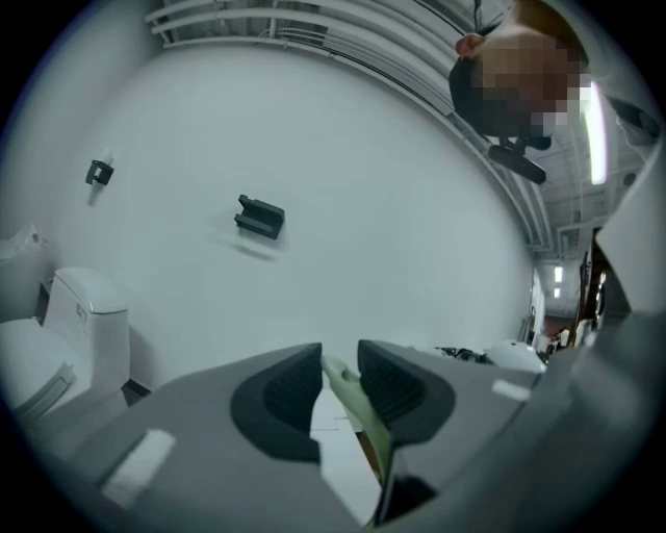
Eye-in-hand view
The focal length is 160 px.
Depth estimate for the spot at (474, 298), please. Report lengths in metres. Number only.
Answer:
1.012
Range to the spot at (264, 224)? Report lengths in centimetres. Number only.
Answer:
52.9
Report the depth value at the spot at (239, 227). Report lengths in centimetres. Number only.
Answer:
57.2
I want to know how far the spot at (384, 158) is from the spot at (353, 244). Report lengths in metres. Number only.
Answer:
0.574
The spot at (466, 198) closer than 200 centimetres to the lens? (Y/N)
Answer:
Y
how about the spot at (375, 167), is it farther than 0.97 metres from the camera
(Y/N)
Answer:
N
